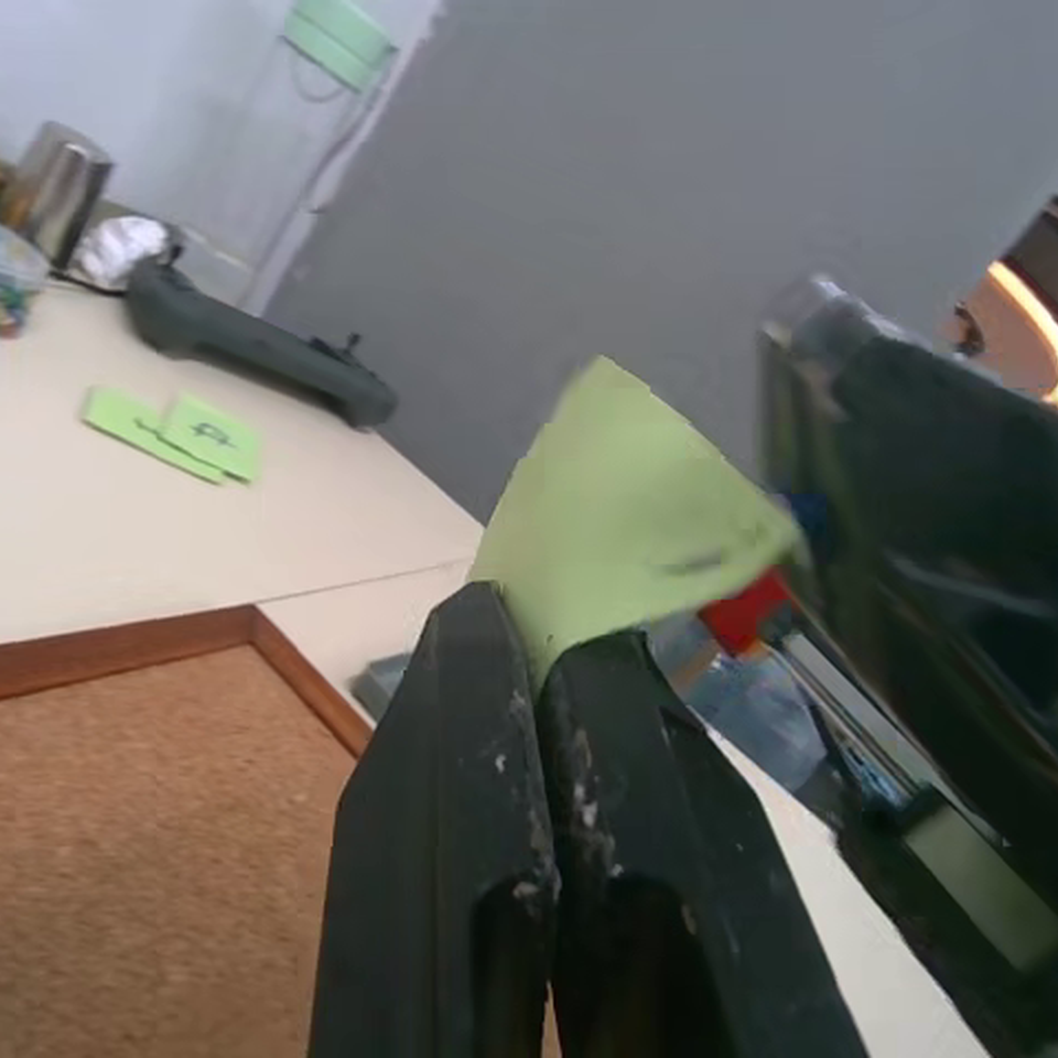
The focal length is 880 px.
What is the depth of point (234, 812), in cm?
24.9
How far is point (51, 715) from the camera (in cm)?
23.9
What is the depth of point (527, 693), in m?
0.070
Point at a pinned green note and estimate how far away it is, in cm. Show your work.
Position in the image: (201, 430)
Opposite edges: (166, 413), (256, 460)
Size in the image = √((256 − 166)² + (460 − 413)²) = 102 px
Real size ≈ 5.7 cm
Distance = focal length × real size ÷ size in the image = 880 × 5.7 ÷ 102 = 49.2 cm
